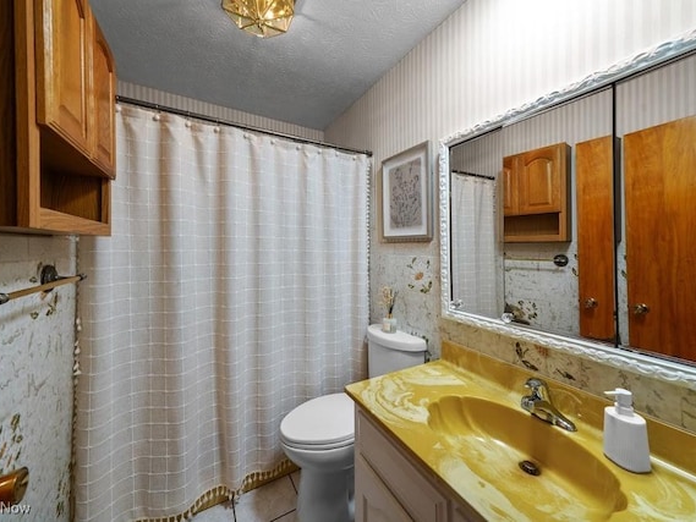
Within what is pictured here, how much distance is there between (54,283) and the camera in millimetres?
828

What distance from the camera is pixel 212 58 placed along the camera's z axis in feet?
5.16

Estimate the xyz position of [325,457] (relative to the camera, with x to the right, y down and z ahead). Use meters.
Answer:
(-0.09, 0.81, 1.18)

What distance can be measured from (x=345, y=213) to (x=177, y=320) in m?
1.04

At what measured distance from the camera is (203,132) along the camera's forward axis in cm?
137

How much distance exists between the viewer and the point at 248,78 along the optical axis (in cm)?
174

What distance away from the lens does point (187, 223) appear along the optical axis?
1330 mm

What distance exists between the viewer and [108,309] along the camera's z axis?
1.18m

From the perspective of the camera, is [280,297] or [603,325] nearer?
[603,325]

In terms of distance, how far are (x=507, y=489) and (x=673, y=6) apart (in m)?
1.21

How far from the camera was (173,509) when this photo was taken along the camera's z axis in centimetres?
130

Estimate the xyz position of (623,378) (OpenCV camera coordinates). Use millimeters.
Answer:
(739, 315, 753)

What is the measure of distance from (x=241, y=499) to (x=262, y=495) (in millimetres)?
101

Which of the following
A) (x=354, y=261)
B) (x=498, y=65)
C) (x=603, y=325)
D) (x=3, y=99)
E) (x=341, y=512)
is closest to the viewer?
(x=3, y=99)

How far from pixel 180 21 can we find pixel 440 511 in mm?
2059

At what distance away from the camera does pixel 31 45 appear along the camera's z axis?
21.0 inches

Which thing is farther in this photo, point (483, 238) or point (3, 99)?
point (483, 238)

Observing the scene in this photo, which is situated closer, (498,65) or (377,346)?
(498,65)

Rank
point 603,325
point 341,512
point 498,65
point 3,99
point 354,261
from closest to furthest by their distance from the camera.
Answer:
1. point 3,99
2. point 603,325
3. point 498,65
4. point 341,512
5. point 354,261

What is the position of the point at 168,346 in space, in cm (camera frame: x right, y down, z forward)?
(-80, 38, 129)

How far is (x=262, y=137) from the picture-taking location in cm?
150

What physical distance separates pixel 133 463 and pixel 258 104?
216 centimetres

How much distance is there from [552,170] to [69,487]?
84.1 inches
